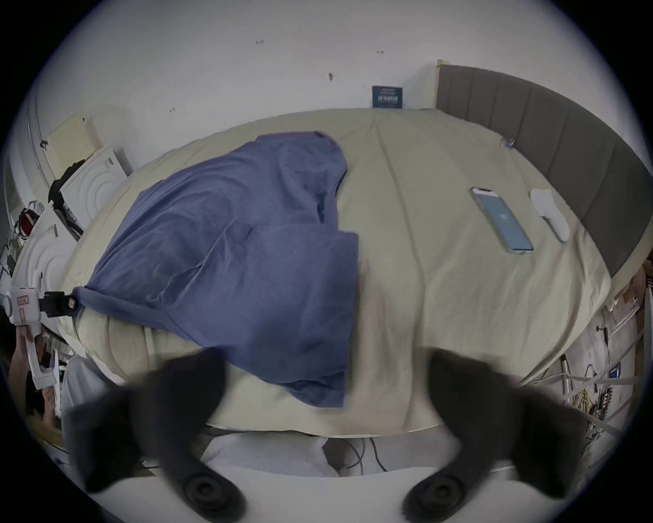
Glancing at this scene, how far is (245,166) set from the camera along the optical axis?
1.172 ft

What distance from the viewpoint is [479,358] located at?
125mm

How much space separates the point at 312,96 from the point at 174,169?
787 millimetres

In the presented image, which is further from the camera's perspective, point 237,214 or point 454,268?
point 237,214

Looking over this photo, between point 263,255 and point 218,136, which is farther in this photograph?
point 218,136

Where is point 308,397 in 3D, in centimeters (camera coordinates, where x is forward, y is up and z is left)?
(12.4, -10.3, 1.4)

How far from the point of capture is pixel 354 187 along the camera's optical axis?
0.279 m

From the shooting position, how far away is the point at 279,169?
12.24 inches

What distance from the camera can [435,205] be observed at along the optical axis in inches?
9.59

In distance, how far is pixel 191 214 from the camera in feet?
0.894

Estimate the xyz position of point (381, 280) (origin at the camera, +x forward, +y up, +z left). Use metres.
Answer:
(0.185, -0.018, -0.054)

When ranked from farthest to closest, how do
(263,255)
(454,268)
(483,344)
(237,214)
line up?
(237,214) > (263,255) > (454,268) > (483,344)

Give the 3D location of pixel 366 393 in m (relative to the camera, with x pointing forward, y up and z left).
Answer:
(0.128, -0.104, -0.032)

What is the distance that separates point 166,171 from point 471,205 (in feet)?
2.968

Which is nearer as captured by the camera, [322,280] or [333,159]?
[322,280]

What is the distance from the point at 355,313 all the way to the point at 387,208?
152 mm

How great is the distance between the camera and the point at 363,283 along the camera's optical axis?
18.6 centimetres

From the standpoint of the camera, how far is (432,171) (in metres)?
0.298

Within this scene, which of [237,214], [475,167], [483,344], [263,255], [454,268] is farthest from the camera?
[475,167]

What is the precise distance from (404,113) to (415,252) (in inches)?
29.66

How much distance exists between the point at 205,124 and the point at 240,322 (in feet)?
4.160

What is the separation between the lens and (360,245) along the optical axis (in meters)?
0.214

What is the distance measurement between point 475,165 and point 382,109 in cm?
62.8
